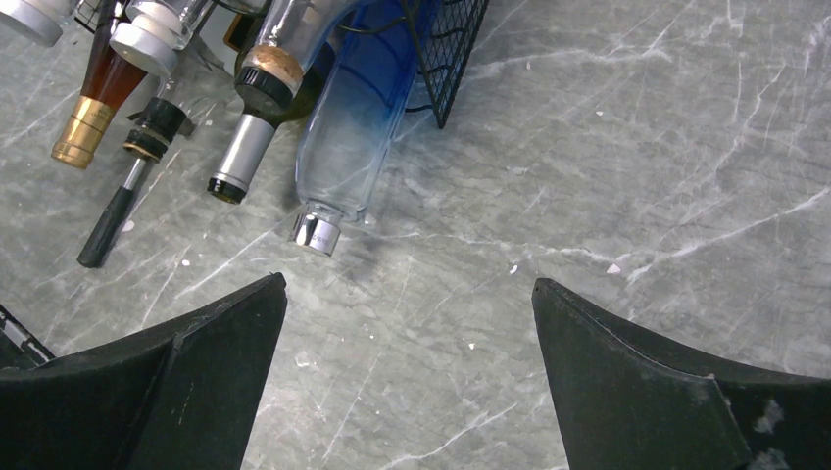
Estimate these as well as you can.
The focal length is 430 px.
### Can you tell if your hand is to the right of the bottle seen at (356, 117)?
yes

### To get to the black handle in this view, which way must the bottle slide, left or right?
left

### in the photo, does the black handle have to go down or up to get to the bottle?
up

